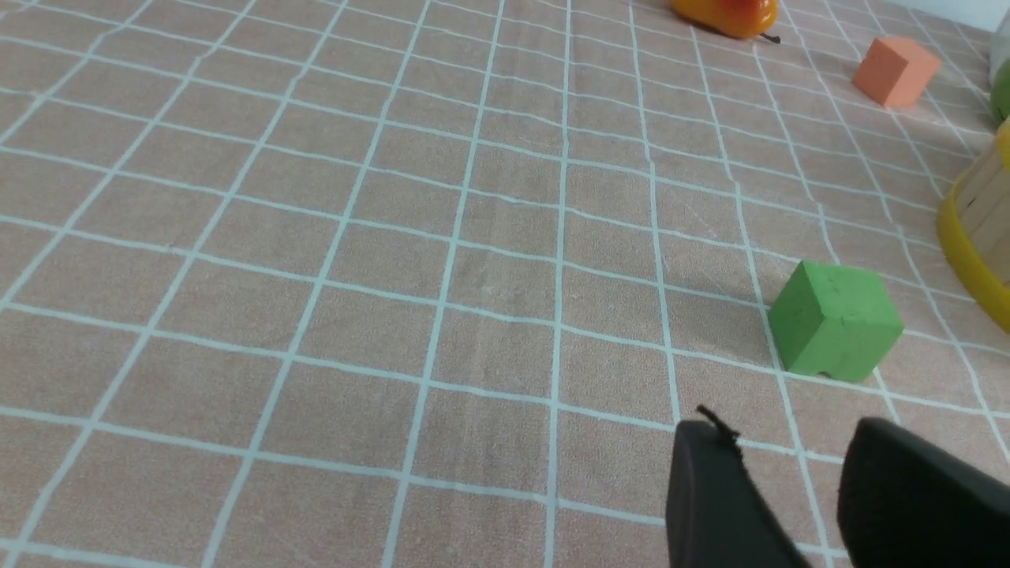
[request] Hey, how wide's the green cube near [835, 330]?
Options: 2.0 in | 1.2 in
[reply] 2.0 in
